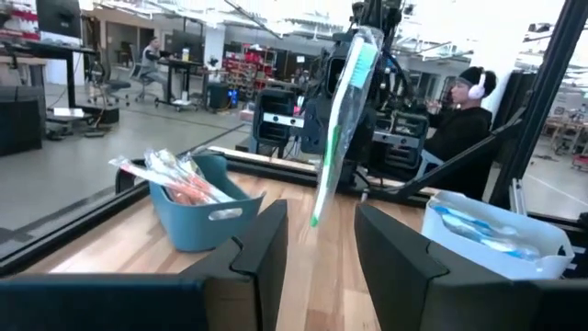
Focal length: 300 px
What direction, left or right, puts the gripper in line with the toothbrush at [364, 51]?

Right

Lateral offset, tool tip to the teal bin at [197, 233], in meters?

Left by 0.143 m

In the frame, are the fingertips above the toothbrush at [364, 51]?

No

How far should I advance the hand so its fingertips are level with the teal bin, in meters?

0.247 m

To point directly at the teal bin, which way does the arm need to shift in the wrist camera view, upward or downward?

Down

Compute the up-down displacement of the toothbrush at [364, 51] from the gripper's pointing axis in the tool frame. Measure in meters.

Up by 0.061 m

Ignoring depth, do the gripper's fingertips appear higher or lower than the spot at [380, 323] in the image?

Higher

